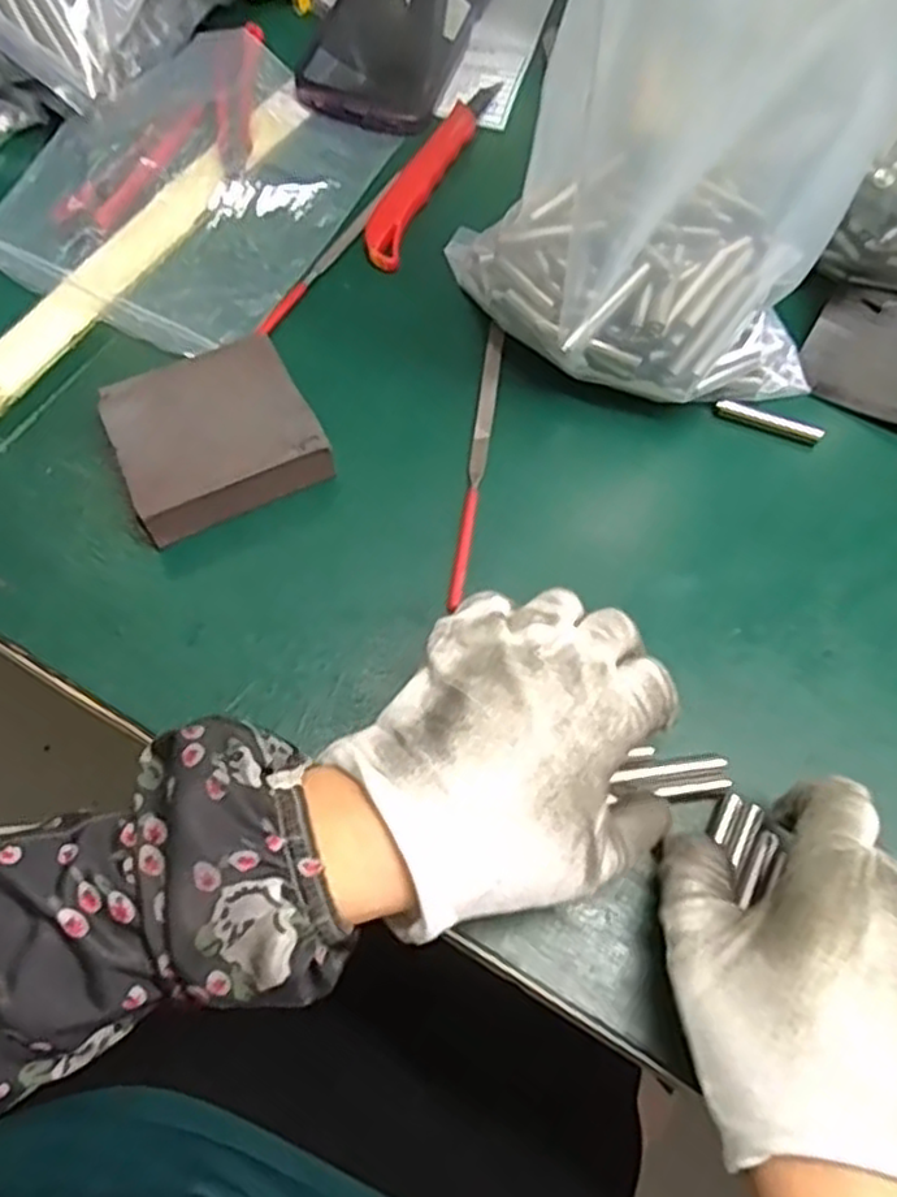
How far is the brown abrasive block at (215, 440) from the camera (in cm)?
36.3
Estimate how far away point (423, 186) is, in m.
0.45
